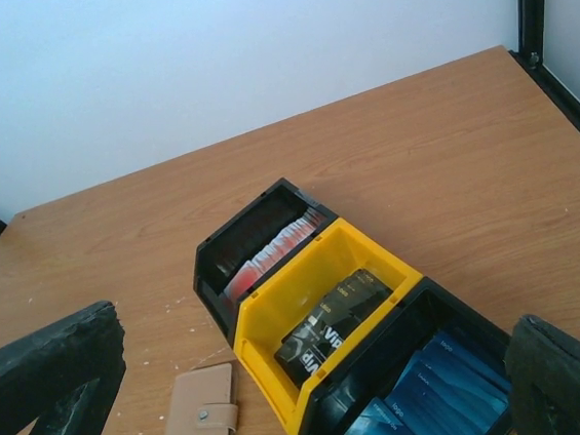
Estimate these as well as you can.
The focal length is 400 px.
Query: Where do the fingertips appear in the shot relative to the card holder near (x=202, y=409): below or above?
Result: above
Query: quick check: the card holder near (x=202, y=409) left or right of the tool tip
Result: left
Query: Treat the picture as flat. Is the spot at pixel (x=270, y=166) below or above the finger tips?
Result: above
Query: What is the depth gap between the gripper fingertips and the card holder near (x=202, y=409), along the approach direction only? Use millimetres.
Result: 185mm
